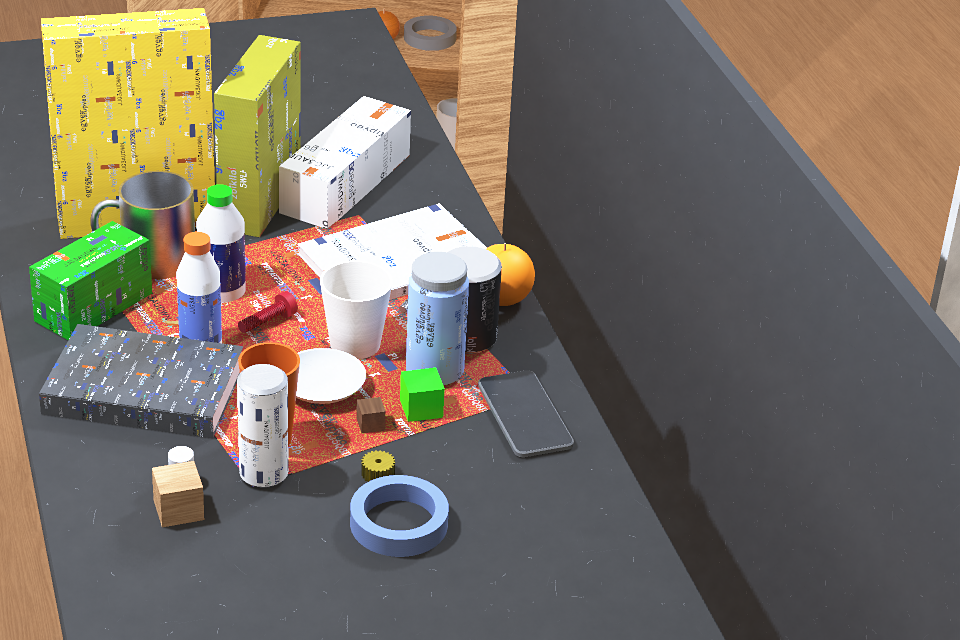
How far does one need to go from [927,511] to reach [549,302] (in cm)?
124.1

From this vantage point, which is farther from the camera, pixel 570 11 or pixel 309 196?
pixel 570 11

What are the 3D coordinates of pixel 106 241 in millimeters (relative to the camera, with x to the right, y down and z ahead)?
(-447, -94, 2448)

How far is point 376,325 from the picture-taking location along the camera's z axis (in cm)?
239.0

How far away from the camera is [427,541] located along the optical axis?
2140 millimetres

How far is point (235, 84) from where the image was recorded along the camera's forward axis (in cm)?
253.1

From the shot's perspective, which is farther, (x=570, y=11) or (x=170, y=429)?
(x=570, y=11)

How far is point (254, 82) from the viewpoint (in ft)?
8.324

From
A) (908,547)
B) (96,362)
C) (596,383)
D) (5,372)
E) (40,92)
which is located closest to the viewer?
(908,547)

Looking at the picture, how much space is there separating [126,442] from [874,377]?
822 millimetres

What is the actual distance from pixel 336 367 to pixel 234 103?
14.54 inches

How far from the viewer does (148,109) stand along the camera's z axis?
2515mm

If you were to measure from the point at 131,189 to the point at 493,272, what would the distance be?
1.591 feet

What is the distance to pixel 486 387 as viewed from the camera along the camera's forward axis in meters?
2.369

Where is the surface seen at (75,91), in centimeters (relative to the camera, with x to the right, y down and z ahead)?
(-49.0, -27.7, 247.7)

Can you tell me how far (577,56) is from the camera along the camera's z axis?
299.3cm

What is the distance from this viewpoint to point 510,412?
233.3 centimetres
